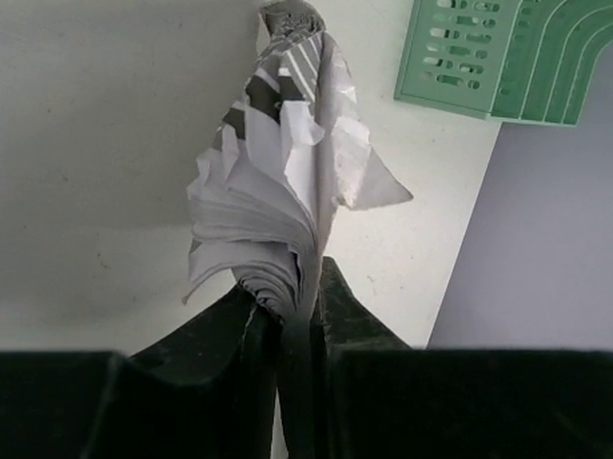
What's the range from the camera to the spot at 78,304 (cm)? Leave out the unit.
28.5
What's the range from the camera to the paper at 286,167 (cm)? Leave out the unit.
12.2
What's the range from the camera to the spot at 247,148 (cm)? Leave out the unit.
12.5
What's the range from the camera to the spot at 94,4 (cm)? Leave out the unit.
23.5
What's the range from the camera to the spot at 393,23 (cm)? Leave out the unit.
42.5
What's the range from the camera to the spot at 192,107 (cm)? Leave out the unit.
29.7
